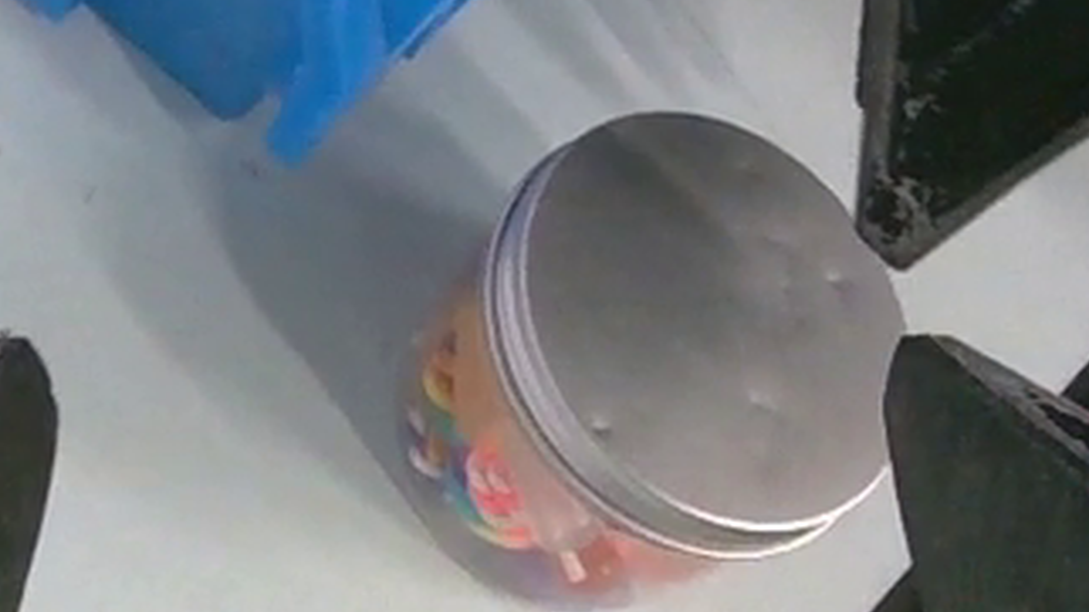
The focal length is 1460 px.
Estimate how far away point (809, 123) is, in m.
0.391
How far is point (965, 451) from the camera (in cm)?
12.4
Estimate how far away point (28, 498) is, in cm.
14.1
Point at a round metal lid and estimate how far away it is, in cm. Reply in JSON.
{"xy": [694, 275], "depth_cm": 26.5}
